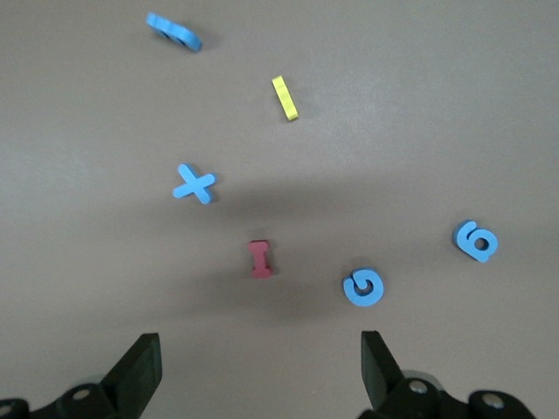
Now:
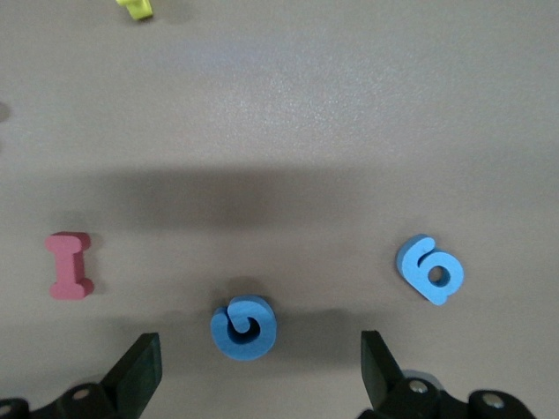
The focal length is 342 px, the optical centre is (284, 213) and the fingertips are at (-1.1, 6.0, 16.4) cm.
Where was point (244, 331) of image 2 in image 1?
[364, 288]
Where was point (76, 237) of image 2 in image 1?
[264, 242]
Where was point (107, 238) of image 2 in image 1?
[278, 241]
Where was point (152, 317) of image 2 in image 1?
[308, 285]
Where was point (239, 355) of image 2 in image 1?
[362, 303]
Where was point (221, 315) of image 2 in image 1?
[349, 279]
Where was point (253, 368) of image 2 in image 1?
[371, 310]
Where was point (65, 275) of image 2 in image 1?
[259, 264]
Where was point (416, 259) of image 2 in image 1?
[465, 235]
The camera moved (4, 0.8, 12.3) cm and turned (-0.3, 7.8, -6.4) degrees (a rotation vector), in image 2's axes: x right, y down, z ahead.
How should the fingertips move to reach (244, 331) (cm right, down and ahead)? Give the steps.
Same point in image 1: (364, 288)
Lens distortion: small
With the camera's turn undone = (364, 288) rotated by (0.3, -7.8, 6.4) degrees = (308, 290)
Parallax in x = 308 − 244 = 64 px
Pixels from centre = 308 − 284 = 24 px
Depth = (focal length × move right − pixels from centre × move ahead) ÷ parallax = (342 × 4 − 24 × 12.3) ÷ 64 = (1368 − 295.2) ÷ 64 = 1072.8 ÷ 64 = 16.8 cm
Right of the camera = (x − centre x) × depth ÷ focal length = (244 − 284) × 16.8 ÷ 342 = -2.0 cm
Down from the camera = (y − centre y) × depth ÷ focal length = (331 − 213) × 16.8 ÷ 342 = 5.8 cm
From the fingertips = (right, down, depth) − fingertips = (-2.0, 5.8, 16.8) − (-1.1, 6.0, 16.4) = (-0.9, -0.2, 0.4) cm
Would closing now pinch that exact spot? maybe
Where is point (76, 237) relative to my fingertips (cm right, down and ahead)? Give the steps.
Same point in image 1: (264, 242)
Lens distortion: small
With the camera's turn undone = (264, 242) rotated by (0.3, -7.8, 6.4) degrees = (214, 236)
Parallax in x = 214 − 76 = 138 px
Pixels from centre = 214 − 284 = -70 px
Depth = (focal length × move right − pixels from centre × move ahead) ÷ parallax = (342 × 4 − (-70) × 12.3) ÷ 138 = (1368 − (-861)) ÷ 138 = 2229 ÷ 138 = 16.2 cm
Right of the camera = (x − centre x) × depth ÷ focal length = (76 − 284) × 16.2 ÷ 342 = -9.9 cm
Down from the camera = (y − centre y) × depth ÷ focal length = (237 − 213) × 16.2 ÷ 342 = 1.1 cm
From the fingertips = (right, down, depth) − fingertips = (-9.9, 1.1, 16.2) − (-1.1, 6.0, 16.4) = (-8.8, -4.9, -0.2) cm
Would closing now pinch that exact spot? no
